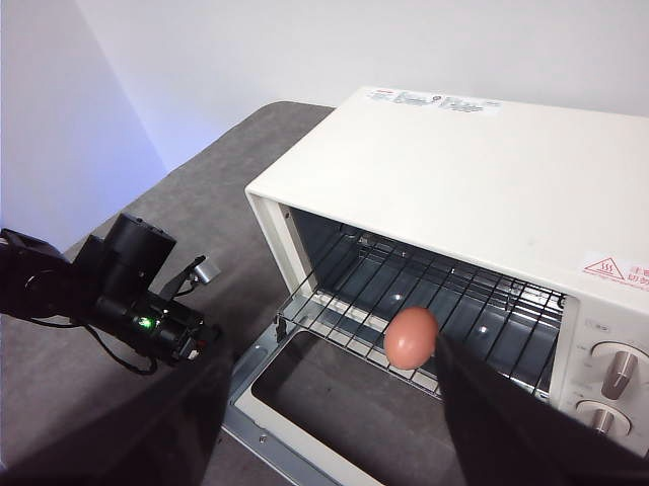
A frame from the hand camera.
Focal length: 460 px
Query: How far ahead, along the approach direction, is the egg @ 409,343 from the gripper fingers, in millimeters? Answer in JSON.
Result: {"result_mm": 211}
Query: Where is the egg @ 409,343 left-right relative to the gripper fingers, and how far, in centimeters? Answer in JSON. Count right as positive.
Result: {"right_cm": 6.2}
